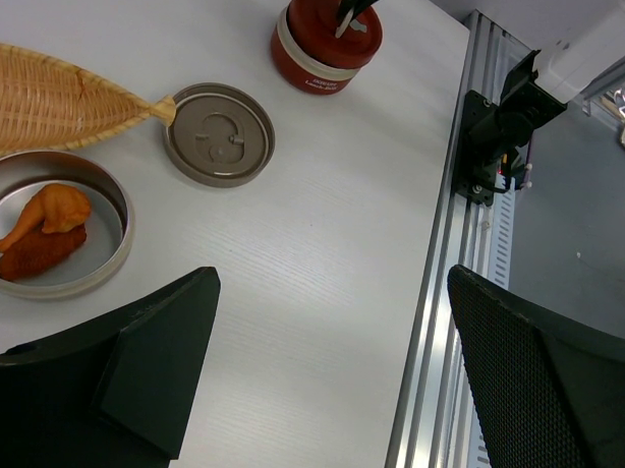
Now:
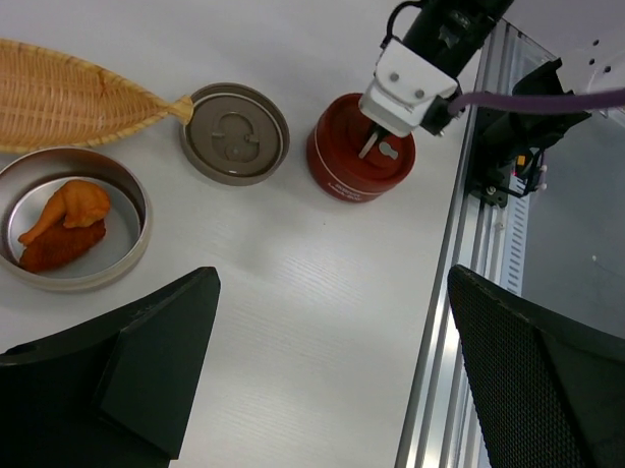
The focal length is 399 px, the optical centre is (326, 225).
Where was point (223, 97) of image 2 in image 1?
[207, 97]
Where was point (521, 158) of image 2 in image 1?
[505, 156]
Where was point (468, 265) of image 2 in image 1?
[455, 263]
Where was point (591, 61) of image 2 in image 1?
moved
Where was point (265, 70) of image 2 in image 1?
[249, 70]
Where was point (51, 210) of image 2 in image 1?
[29, 215]
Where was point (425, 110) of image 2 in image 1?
moved
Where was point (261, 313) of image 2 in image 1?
[248, 317]
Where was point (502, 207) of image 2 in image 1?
[488, 205]
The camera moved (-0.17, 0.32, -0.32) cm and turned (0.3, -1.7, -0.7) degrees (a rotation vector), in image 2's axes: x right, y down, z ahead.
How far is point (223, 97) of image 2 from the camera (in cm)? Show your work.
In image 1: (207, 97)
Lens distortion: small
With the camera's turn undone = (207, 97) rotated by (-0.3, 1.7, 0.7) degrees = (222, 99)
Disparity in y = 99 - 97 = 2 px, too small to triangulate
Depth ≈ 43.3 cm
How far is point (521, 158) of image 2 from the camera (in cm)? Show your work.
In image 1: (505, 156)
Lens distortion: small
With the camera's turn undone = (505, 156) rotated by (-0.3, 1.7, 0.7) degrees = (520, 159)
Disparity in x = 520 - 521 = -1 px, too small to triangulate
Depth ≈ 60.1 cm
